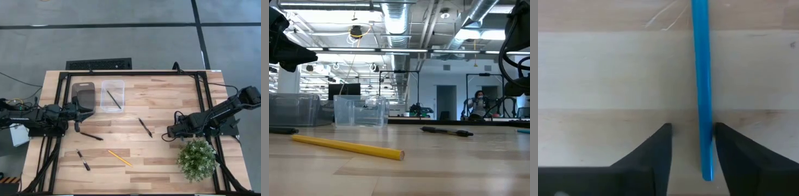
Prompt: Could you work out the distance between the blue pencil @ (700,82) and the spot at pixel (685,168) (cm)?
Response: 5.8 centimeters

Prompt: How much distance lies between the spot at pixel (585,102) and the spot at pixel (760,110), point to point (cm)?
Response: 9.6 centimeters

Prompt: Please compare the blue pencil @ (700,82) and the spot at pixel (685,168) and say which is nearer to the camera.
Response: the blue pencil @ (700,82)

